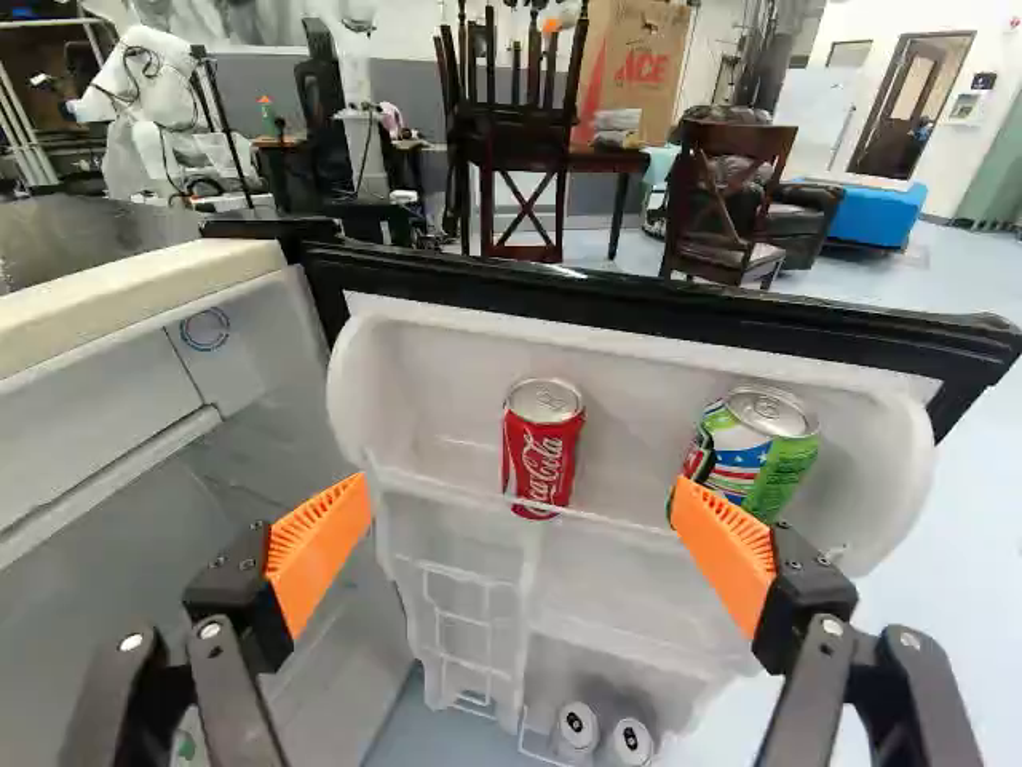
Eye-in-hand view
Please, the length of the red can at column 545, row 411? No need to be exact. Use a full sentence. From one end to the other, the red can at column 545, row 411 is roughly 9 centimetres.
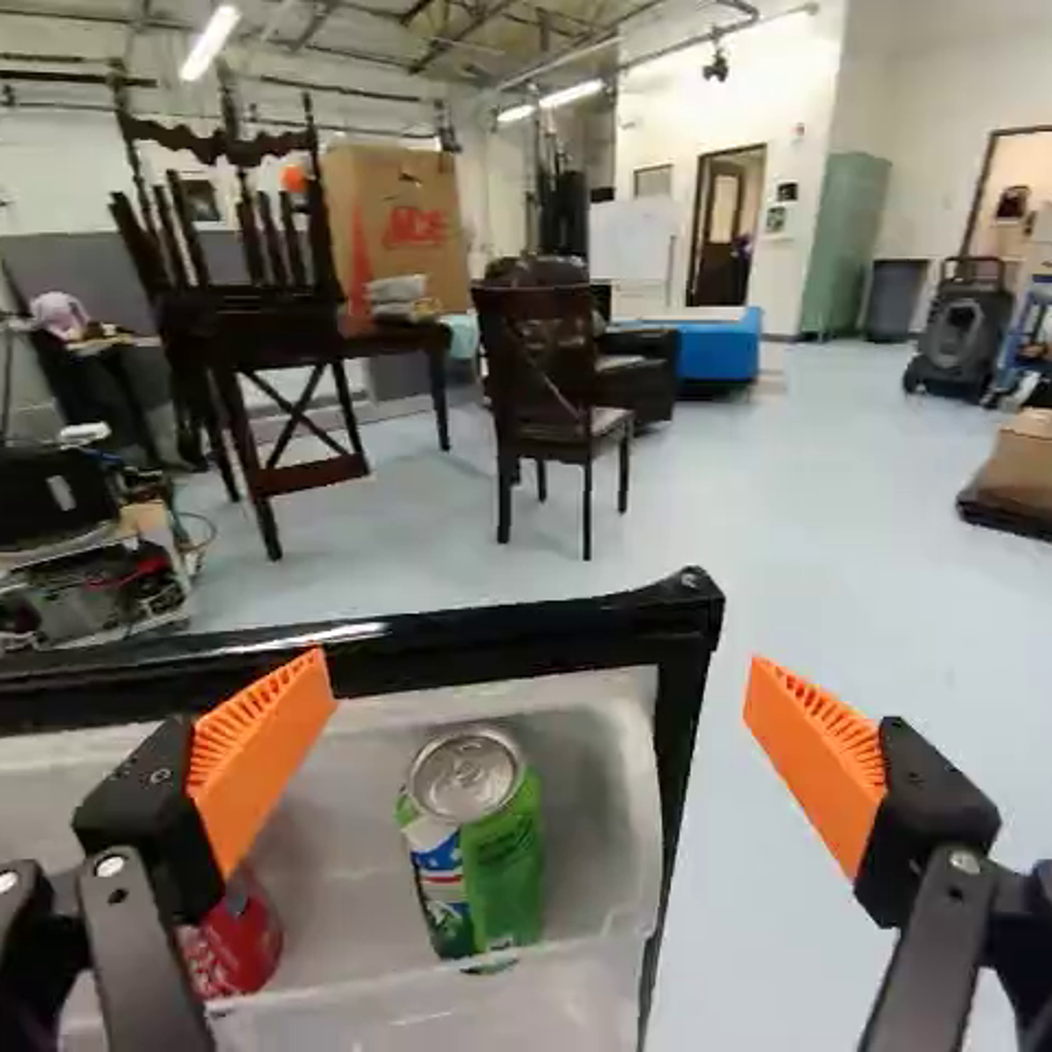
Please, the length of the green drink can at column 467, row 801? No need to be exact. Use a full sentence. From one end to the other, the green drink can at column 467, row 801 is roughly 10 centimetres.
